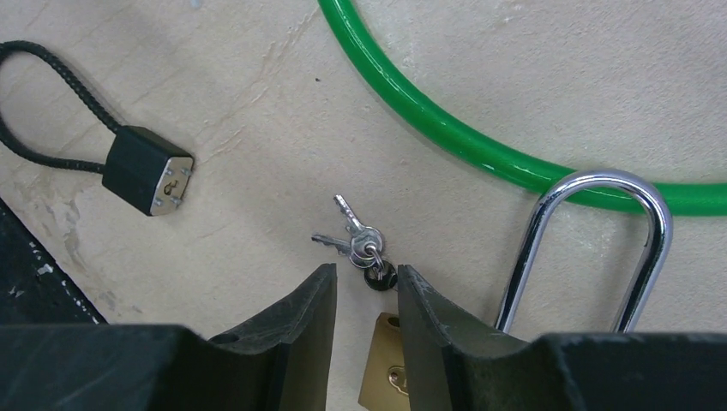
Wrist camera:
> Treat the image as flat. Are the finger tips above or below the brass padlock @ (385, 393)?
above
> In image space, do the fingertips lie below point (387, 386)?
no
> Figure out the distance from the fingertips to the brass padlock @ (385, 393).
around 57 millimeters
